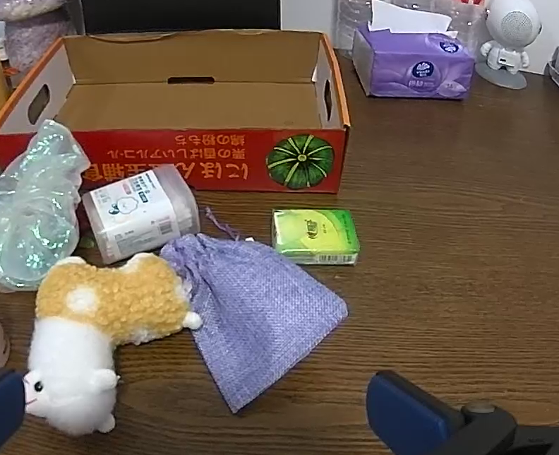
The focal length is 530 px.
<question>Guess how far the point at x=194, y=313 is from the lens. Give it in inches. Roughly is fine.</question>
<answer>13 inches</answer>
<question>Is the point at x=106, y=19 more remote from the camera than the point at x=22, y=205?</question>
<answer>yep</answer>
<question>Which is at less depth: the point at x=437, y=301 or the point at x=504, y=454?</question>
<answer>the point at x=504, y=454</answer>
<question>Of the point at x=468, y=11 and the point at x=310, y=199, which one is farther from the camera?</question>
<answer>the point at x=468, y=11</answer>
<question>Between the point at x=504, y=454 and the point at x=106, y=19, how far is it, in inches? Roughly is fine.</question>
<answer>26 inches</answer>
